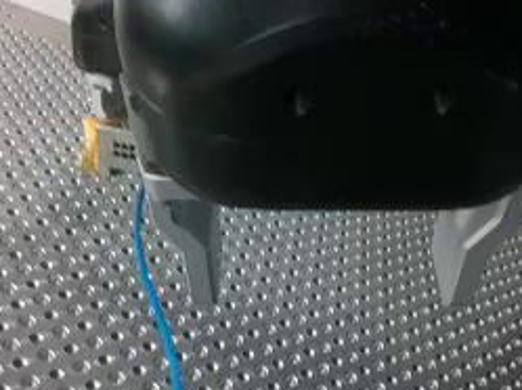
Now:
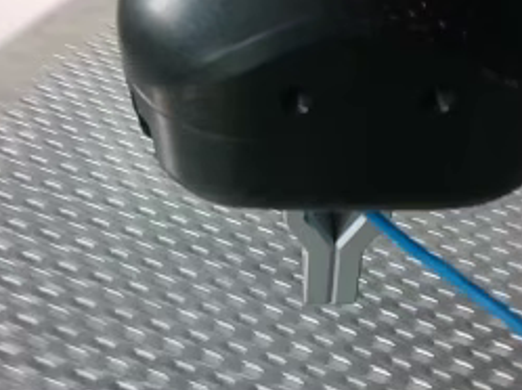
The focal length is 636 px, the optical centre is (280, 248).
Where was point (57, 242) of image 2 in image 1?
out of view
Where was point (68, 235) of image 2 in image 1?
out of view
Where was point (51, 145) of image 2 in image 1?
out of view
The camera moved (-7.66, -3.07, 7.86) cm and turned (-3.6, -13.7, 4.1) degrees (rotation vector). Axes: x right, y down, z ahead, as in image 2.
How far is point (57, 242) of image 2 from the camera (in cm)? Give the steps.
In image 1: out of view, so can't triangulate
Depth: about 35.7 cm
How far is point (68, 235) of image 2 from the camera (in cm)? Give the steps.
In image 1: out of view, so can't triangulate
Depth: about 36.0 cm
